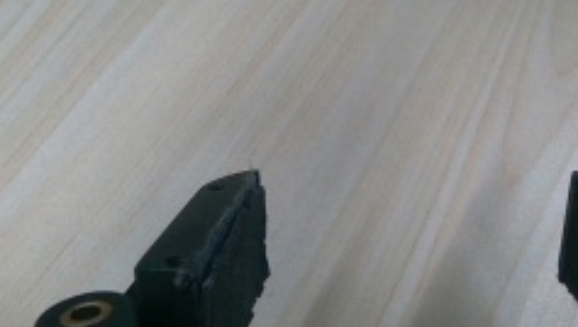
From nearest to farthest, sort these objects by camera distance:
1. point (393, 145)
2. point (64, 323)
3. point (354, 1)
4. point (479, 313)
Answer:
point (64, 323) < point (479, 313) < point (393, 145) < point (354, 1)

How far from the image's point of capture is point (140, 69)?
0.166 metres

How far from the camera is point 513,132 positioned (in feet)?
0.466

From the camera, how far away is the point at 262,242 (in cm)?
10.4

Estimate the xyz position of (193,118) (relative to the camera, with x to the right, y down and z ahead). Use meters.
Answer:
(-0.026, -0.013, 0.156)

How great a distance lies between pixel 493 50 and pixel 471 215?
54 millimetres

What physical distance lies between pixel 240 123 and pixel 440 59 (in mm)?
62

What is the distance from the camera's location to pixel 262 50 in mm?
164

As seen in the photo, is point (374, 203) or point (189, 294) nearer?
point (189, 294)

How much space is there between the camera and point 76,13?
0.177 metres

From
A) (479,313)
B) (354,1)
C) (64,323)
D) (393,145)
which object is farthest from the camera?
(354,1)

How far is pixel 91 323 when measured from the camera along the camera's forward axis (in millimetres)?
69

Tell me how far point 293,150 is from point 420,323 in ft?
0.188

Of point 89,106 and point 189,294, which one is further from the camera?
point 89,106

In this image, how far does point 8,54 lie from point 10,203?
0.161 feet

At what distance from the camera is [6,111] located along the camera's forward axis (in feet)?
0.541

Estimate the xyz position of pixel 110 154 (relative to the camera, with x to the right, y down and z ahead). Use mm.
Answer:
(-48, -2, 155)

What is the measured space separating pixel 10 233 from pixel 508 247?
0.423 ft

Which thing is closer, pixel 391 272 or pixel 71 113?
pixel 391 272

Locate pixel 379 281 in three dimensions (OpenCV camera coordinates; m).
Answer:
(0.023, 0.030, 0.130)

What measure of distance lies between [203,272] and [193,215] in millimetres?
14

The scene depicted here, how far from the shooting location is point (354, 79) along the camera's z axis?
156 mm

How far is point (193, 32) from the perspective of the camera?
169 millimetres
